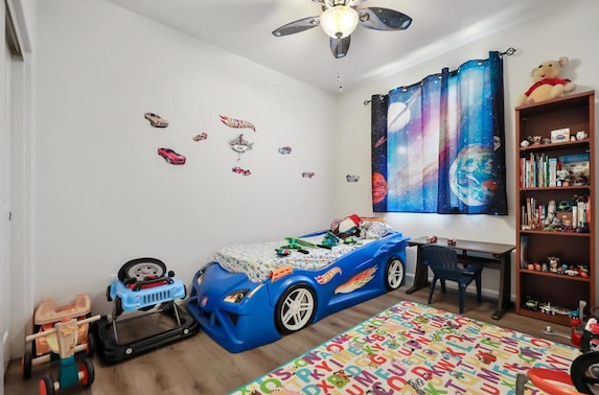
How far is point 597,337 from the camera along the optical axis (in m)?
1.75

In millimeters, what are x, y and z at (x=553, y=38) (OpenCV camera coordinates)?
(2429, -1521, 2493)

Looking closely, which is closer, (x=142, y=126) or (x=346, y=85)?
(x=142, y=126)

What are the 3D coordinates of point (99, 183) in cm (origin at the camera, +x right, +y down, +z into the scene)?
(-172, -12, 247)

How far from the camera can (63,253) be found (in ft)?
7.57

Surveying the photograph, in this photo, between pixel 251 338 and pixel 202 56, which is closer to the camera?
pixel 251 338

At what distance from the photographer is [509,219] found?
2.80m

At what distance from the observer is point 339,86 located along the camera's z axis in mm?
4254

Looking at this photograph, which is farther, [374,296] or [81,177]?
[374,296]

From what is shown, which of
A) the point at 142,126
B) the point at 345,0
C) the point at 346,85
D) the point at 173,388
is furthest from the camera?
the point at 346,85

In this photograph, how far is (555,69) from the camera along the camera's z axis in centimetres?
238

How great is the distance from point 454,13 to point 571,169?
1.80 m

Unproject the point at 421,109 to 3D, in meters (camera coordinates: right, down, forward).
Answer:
(1.56, -1.12, 3.40)

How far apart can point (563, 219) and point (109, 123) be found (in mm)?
4149

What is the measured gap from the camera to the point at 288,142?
388cm

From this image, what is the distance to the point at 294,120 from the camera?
397 cm

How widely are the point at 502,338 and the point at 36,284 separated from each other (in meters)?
3.62

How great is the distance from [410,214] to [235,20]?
305 centimetres

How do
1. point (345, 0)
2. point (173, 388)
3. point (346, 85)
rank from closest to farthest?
point (173, 388)
point (345, 0)
point (346, 85)

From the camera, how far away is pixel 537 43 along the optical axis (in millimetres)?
2587

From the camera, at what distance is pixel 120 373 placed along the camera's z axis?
6.02 feet

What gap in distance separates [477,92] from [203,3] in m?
2.90

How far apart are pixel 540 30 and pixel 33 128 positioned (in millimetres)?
4513
